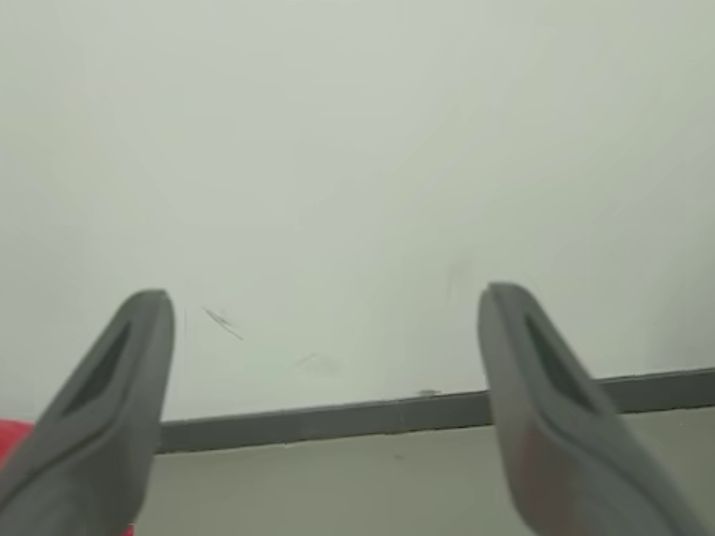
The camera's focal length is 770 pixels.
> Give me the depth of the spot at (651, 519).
0.075 m
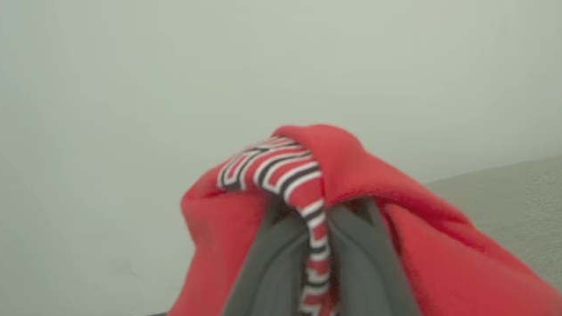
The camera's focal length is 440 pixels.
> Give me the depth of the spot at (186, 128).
0.769 m
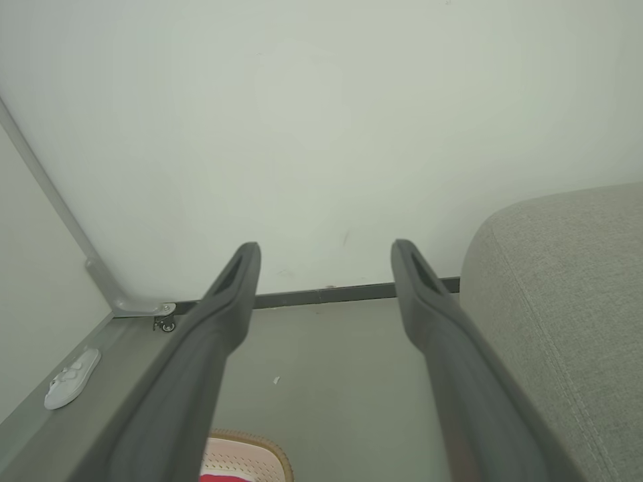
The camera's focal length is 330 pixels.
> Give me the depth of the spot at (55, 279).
0.804 m
